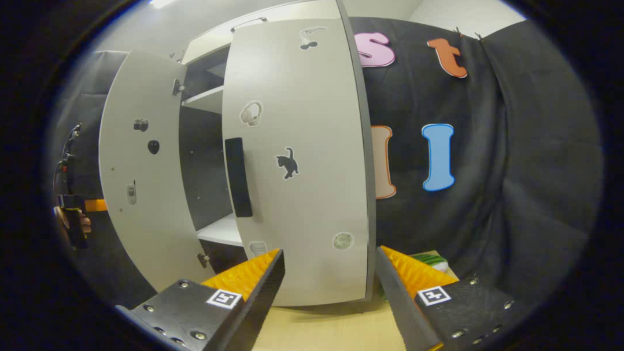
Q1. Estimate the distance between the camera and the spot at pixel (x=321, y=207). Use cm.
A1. 32.6

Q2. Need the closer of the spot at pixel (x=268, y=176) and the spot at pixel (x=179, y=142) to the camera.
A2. spot at pixel (x=268, y=176)

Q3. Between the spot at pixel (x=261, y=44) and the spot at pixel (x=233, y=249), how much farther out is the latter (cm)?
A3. 37.9

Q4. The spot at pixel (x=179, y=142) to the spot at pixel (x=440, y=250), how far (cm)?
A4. 122.0

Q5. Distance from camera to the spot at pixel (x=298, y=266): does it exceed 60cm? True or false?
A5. false

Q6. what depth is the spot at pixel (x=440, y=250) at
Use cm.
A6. 72.5

